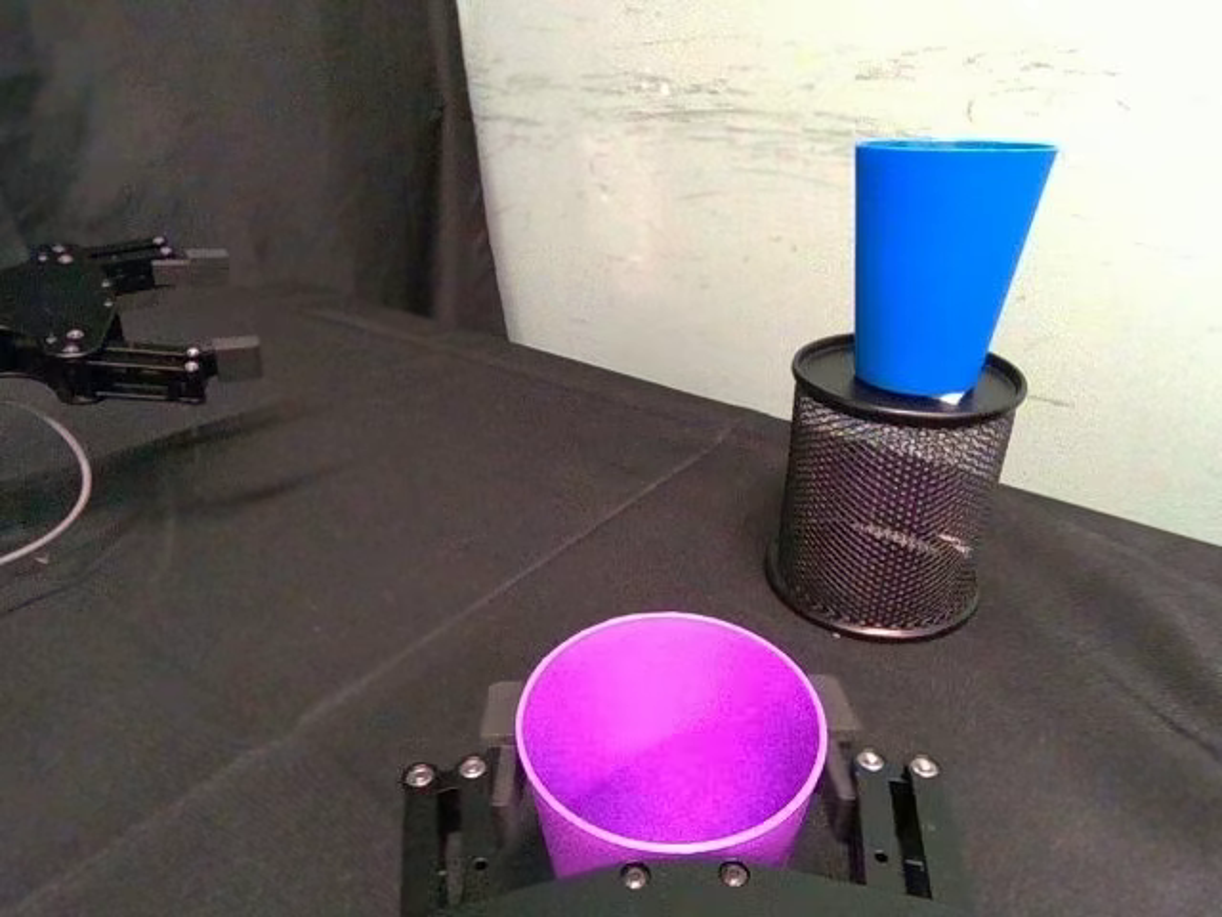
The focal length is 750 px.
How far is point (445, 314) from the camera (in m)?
0.96
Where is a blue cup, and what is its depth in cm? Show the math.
Location: (946, 258)
Edge pixels: (854, 268), (1016, 271)
Apparent size = sqrt((1016 - 854)**2 + (271 - 268)**2) = 162 px
True size ~ 5.1 cm
Distance = focal length * true size / apparent size = 750 * 5.1 / 162 = 23.6 cm
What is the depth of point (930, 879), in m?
0.12
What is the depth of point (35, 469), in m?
0.43
